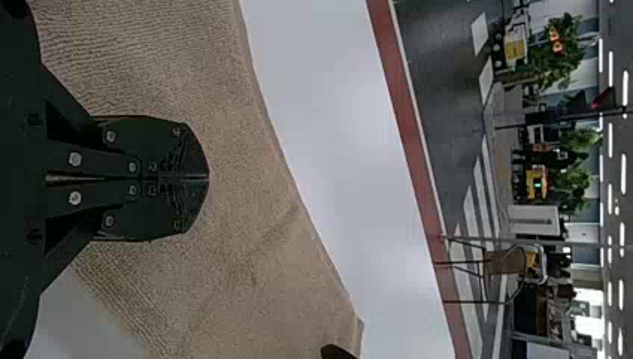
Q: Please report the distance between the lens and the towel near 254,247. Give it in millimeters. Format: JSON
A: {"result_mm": 270}
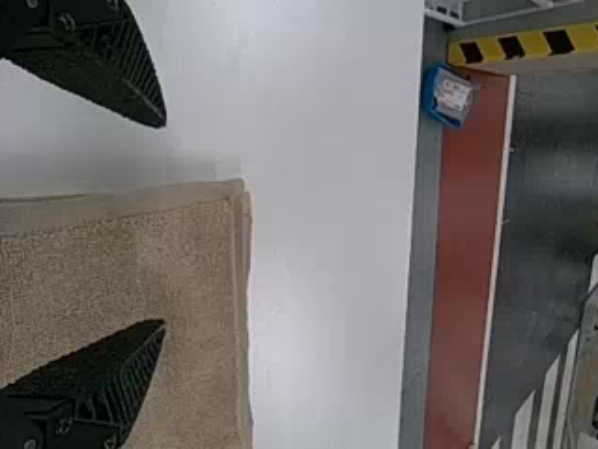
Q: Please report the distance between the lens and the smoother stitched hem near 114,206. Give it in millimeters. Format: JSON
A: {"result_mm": 230}
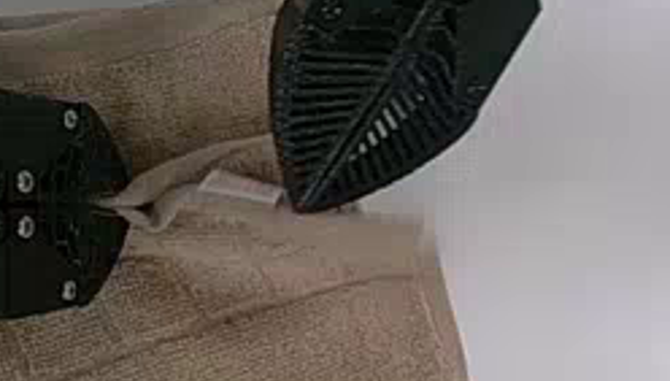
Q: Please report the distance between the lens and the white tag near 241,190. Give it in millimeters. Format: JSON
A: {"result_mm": 222}
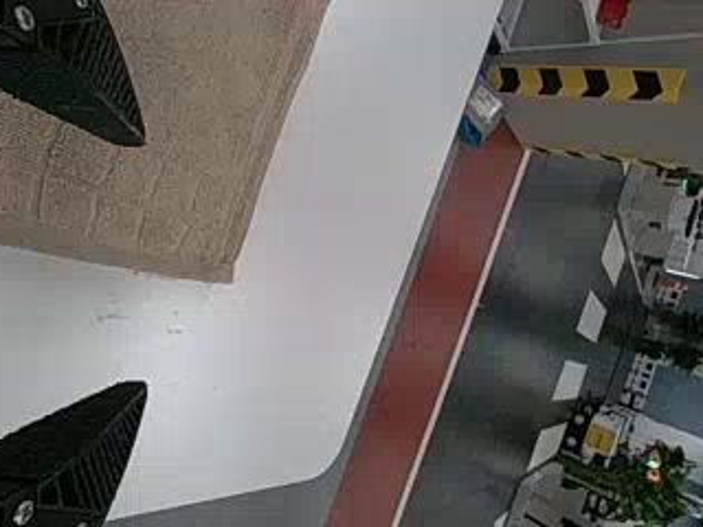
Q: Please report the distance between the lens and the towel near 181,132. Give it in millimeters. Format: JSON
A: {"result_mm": 277}
